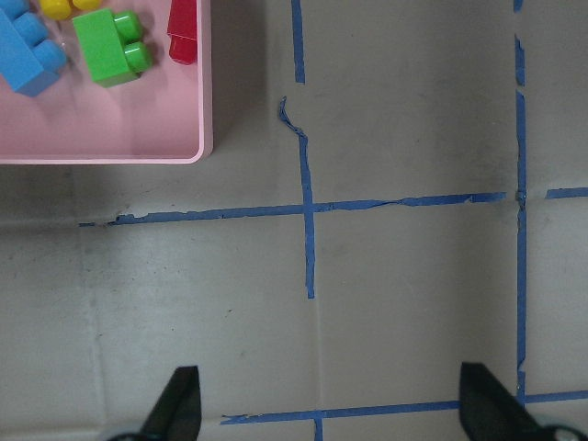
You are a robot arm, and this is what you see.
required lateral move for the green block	left
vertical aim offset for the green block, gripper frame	189 mm up
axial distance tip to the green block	277 mm
